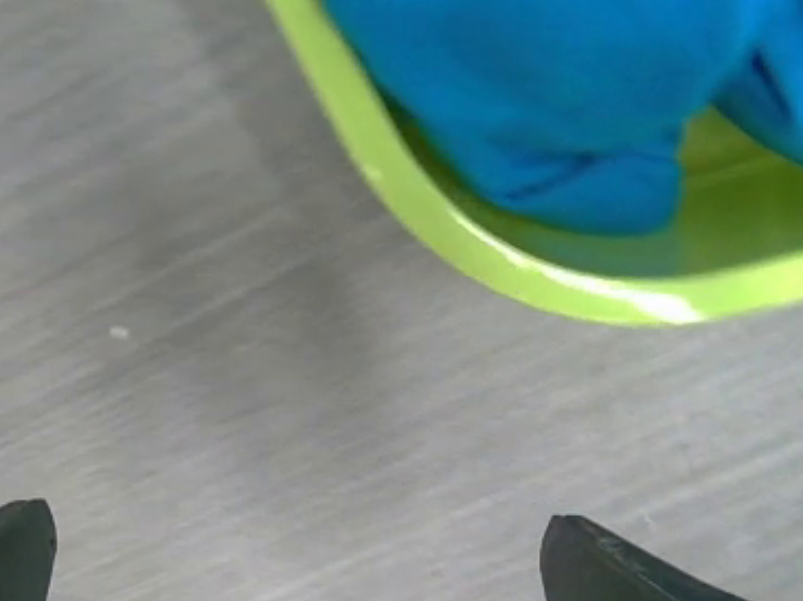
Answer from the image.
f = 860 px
the blue cloth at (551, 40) less than 200 mm from the end effector fingertips
Answer:
Yes.
In image terms, is the lime-green plastic basket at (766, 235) left of the end effector?
Answer:
No.
What's the remaining forward stroke to the lime-green plastic basket? Tell me briefly.
Answer:
Around 58 mm forward.
